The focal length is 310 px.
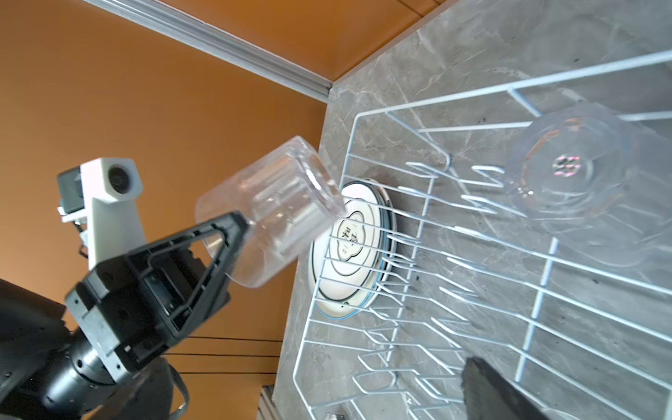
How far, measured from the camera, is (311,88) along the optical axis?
0.81m

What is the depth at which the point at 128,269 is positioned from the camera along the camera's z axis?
0.20 meters

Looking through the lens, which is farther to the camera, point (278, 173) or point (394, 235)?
point (394, 235)

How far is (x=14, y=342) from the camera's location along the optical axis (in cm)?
20.0

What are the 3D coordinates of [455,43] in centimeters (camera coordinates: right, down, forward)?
(16.5, -21.9, 43.8)

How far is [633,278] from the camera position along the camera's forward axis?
0.785 feet

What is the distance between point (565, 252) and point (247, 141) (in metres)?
0.65

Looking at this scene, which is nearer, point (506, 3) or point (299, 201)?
point (299, 201)

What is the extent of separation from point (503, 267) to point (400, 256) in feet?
0.40

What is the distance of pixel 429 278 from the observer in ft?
1.30

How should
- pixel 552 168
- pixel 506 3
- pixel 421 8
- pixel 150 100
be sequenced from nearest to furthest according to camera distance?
pixel 552 168, pixel 506 3, pixel 421 8, pixel 150 100

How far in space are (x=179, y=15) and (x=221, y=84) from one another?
153 millimetres

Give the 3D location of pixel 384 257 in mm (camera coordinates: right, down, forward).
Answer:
(62, 57, 419)

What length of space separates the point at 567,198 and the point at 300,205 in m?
0.16

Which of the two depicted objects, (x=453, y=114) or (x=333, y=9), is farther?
(x=333, y=9)

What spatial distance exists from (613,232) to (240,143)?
0.69 metres

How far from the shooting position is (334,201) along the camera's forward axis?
0.22 metres

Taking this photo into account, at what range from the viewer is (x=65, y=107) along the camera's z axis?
22.36 inches

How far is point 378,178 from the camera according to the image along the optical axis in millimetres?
531

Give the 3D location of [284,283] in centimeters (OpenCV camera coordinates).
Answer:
(-13.2, 17.1, 79.2)

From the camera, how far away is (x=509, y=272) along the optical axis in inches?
12.45

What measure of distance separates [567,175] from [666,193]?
0.04 meters

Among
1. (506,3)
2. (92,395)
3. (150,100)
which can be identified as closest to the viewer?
(92,395)
